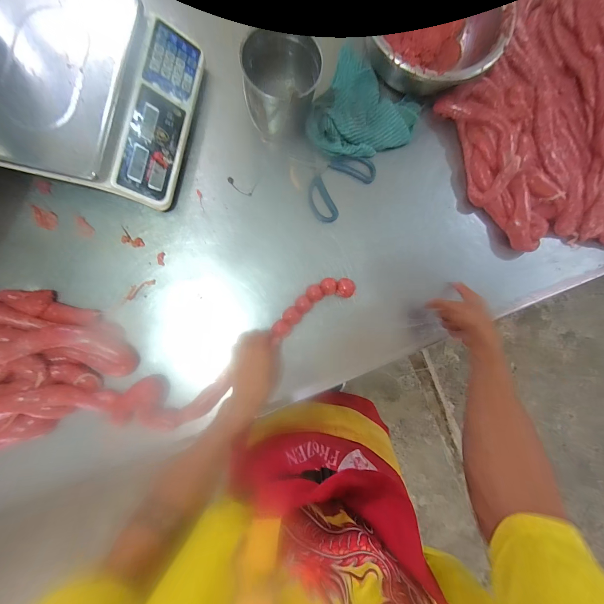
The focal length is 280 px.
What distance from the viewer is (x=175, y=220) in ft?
1.79

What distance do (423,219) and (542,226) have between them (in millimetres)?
244

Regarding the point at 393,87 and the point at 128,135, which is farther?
the point at 393,87

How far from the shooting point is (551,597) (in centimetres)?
21.2

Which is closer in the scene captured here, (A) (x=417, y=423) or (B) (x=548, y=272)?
(B) (x=548, y=272)

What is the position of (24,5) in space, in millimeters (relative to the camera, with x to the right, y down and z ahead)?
(-434, -465, 434)

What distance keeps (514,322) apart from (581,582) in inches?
55.13

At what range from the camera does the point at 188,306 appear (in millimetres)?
541

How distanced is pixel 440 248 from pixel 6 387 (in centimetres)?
85.4

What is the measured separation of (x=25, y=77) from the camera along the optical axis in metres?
0.44

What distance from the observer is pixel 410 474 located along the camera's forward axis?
1374 millimetres

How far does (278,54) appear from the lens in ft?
1.52

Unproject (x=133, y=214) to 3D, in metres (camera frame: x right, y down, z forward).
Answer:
(-0.326, -0.169, 0.536)

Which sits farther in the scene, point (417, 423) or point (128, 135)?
point (417, 423)

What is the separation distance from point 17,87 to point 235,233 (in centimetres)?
39.5

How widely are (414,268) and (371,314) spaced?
0.457ft

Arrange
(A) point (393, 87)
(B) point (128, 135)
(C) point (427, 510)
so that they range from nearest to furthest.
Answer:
(B) point (128, 135) < (A) point (393, 87) < (C) point (427, 510)

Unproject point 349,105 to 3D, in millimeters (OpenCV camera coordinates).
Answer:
(97, -400, 565)

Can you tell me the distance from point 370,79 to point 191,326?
2.062ft

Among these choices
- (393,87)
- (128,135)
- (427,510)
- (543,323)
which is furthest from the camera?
(543,323)

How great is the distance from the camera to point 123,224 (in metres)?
0.54

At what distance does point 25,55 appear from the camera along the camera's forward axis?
1.449 feet

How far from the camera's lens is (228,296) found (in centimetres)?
55.3
